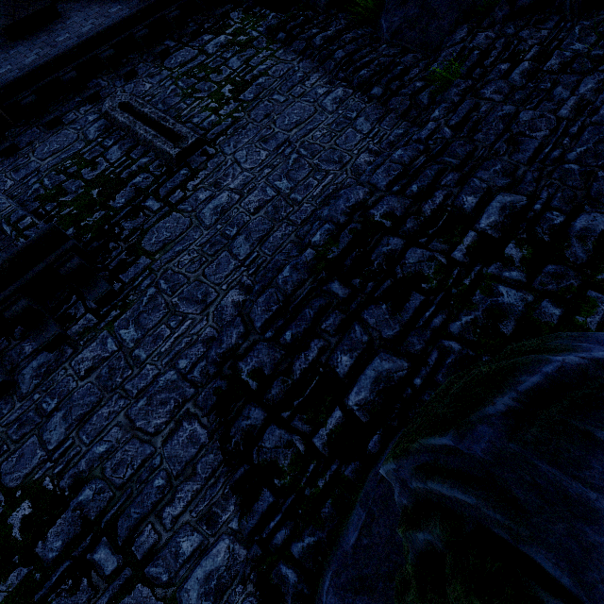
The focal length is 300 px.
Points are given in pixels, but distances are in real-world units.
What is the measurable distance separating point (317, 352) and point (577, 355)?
2450 millimetres

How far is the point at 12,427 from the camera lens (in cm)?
394

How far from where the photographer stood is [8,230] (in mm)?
5094

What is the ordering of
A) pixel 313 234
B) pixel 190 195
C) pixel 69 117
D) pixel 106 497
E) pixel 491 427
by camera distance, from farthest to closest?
pixel 69 117, pixel 190 195, pixel 313 234, pixel 106 497, pixel 491 427

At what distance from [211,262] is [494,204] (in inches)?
166

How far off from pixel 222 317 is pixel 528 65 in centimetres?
699

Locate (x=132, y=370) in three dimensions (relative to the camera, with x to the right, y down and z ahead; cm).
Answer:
(-234, 94, 416)

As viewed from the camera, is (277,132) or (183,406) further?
(277,132)

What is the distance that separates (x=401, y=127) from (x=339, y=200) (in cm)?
235

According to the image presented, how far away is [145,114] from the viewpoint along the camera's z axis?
20.4 ft

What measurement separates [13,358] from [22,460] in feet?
4.74

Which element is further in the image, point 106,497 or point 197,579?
point 106,497

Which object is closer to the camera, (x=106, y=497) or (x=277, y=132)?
(x=106, y=497)

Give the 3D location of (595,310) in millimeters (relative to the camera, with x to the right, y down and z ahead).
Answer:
(3205, 88, 3303)

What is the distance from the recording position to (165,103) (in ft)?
21.4

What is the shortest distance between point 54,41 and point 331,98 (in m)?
6.68

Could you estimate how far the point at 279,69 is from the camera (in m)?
6.78

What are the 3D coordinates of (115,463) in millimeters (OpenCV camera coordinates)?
(-2286, 1985, 3703)

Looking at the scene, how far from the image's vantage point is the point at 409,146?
5.34 meters

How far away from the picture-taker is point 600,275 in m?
3.46

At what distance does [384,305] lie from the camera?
3.86 meters

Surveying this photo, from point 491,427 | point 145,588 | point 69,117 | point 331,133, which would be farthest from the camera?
point 69,117

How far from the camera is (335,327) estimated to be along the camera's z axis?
3.79 metres
